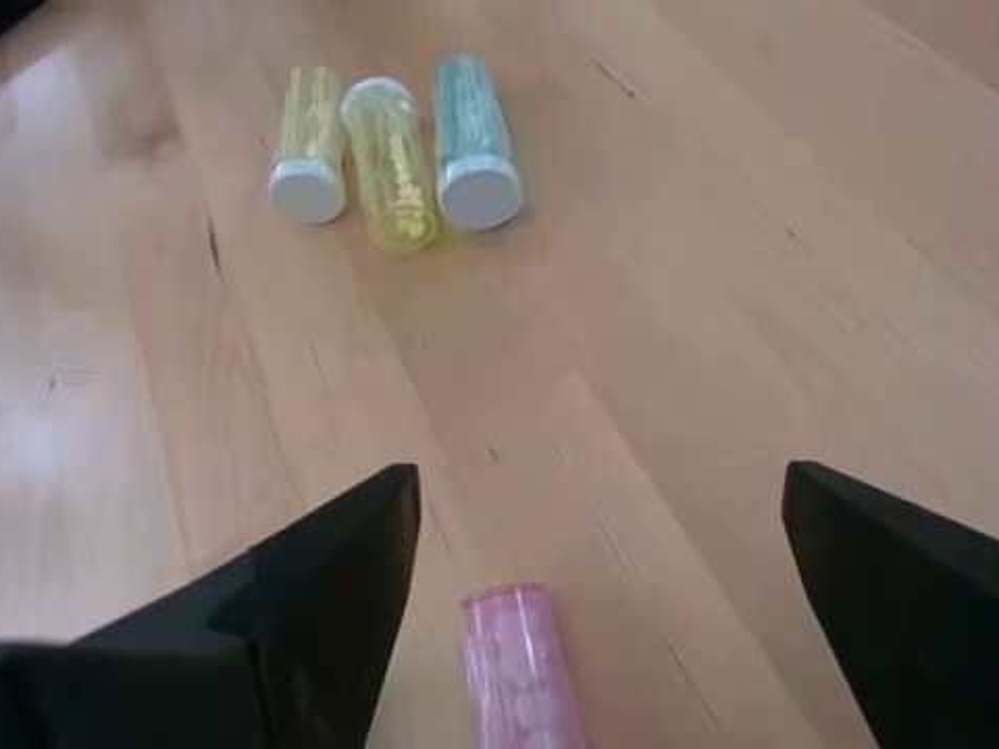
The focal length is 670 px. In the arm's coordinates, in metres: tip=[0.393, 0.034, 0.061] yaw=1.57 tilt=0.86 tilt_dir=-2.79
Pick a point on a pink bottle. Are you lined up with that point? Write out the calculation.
Pink bottle: pixel (525, 716)
Spot straight below the gripper: (704, 561)
Gap right in the picture ≈ -0.044 m
Gap up in the picture ≈ -0.036 m
Picture right, in the arm's axes = (cos(yaw), sin(yaw)) = (cos(1.57), sin(1.57)) = (0.001, 1.000)
Picture up, in the arm's axes = (-sin(yaw), cos(yaw)) = (-1.000, 0.001)
Move = gap right × picture right + gap up × picture up = -0.044 × (0.001, 1.000) + (-0.036) × (-1.000, 0.001) = (0.036, -0.044) m
Goal = tip + move = (0.393, 0.034) + (0.036, -0.044) = (0.429, -0.010) m
Distance to move = √(0.036² + (-0.044)²) = 0.057 m
Lined up (within 0.02 m)? 0.057 ≥ 0.02, so no
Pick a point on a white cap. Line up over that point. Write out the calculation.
White cap: pixel (479, 188)
Spot straight below the gripper: (704, 561)
Gap right in the picture ≈ -0.056 m
Gap up in the picture ≈ 0.116 m
Picture right, in the arm's axes = (cos(yaw), sin(yaw)) = (cos(1.57), sin(1.57)) = (0.001, 1.000)
Picture up, in the arm's axes = (-sin(yaw), cos(yaw)) = (-1.000, 0.001)
Move = gap right × picture right + gap up × picture up = -0.056 × (0.001, 1.000) + 0.116 × (-1.000, 0.001) = (-0.116, -0.056) m
Goal = tip + move = (0.393, 0.034) + (-0.116, -0.056) = (0.277, -0.022) m
Distance to move = √((-0.116)² + (-0.056)²) = 0.129 m
Lined up already (within 0.02 m)? 0.129 ≥ 0.02, so no
